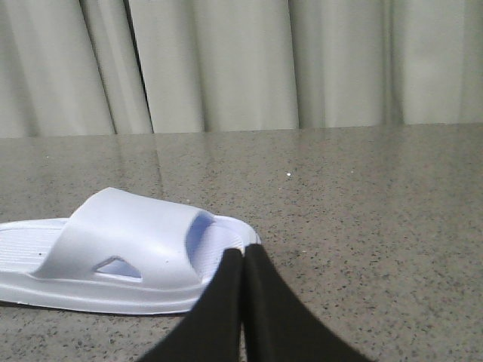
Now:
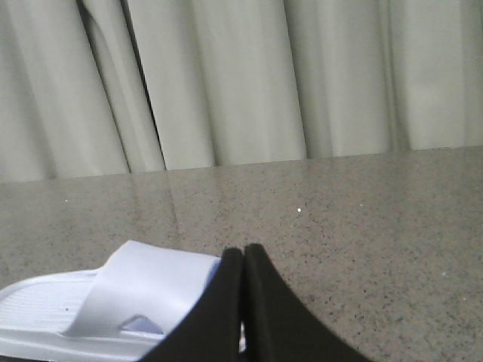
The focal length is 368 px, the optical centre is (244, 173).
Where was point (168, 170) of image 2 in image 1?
[156, 133]
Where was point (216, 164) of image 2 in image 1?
[206, 130]
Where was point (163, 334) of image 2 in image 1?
[140, 278]
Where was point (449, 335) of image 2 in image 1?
[436, 291]
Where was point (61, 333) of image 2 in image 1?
[31, 274]
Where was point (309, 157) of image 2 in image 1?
[301, 127]
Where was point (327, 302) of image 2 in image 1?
[312, 257]
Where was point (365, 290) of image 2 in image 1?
[352, 248]
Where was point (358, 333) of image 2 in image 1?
[344, 287]
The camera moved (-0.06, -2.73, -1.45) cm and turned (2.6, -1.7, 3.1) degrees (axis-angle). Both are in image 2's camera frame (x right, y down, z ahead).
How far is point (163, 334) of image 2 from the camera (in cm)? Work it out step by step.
Match in image 1: (140, 278)
Lens distortion: small
Without the rotation = (140, 278) rotated by (-2.6, 1.7, -3.1) degrees = (157, 301)
Disparity in y = 301 − 334 = -33 px
Pixels from centre = 301 − 173 = 128 px
Depth = (focal length × move down − pixels from centre × move ahead) ÷ disparity = (368 × (-2.73) − 128 × (-1.45)) ÷ (-33) = (-1004.64 − (-185.6)) ÷ (-33) = -819.04 ÷ (-33) = 24.8 cm
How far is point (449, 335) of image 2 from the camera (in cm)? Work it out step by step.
Match in image 1: (436, 291)
Lens distortion: small
Without the rotation = (436, 291) rotated by (-2.6, 1.7, -3.1) degrees = (460, 301)
Disparity in y = 301 − 335 = -34 px
Pixels from centre = 301 − 173 = 128 px
Depth = (focal length × move down − pixels from centre × move ahead) ÷ disparity = (368 × (-2.73) − 128 × (-1.45)) ÷ (-34) = (-1004.64 − (-185.6)) ÷ (-34) = -819.04 ÷ (-34) = 24.1 cm
